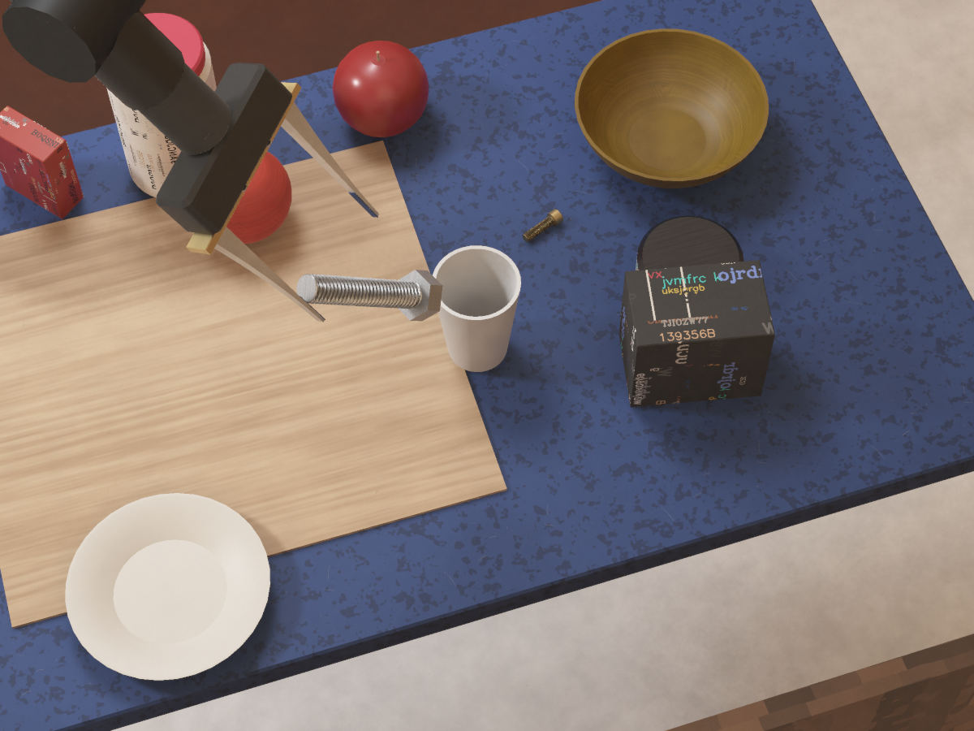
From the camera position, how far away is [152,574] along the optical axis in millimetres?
1432

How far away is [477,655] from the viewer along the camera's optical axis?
2398mm

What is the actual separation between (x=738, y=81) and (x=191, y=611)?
0.636 m

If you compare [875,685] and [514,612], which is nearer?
[875,685]

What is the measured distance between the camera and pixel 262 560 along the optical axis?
1.424 meters

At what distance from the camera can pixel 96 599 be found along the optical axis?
141.5 cm

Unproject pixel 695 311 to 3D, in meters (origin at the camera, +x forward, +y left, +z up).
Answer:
(1.448, -0.155, 0.040)

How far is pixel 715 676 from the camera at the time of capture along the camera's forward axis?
93.78 inches

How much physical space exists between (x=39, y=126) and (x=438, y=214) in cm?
33.0

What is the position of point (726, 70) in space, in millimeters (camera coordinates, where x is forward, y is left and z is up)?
(1640, -203, 249)

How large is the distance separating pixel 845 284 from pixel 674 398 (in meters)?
0.182

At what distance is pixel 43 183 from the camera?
157.2cm

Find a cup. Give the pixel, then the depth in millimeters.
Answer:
(477, 295), 1518 millimeters

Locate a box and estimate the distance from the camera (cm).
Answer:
(37, 163), 154.9 cm

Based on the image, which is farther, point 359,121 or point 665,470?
point 359,121

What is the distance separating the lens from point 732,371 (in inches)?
58.19

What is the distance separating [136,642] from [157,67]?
1.520 ft

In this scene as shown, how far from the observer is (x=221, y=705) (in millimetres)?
2367

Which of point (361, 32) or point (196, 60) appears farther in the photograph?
point (361, 32)
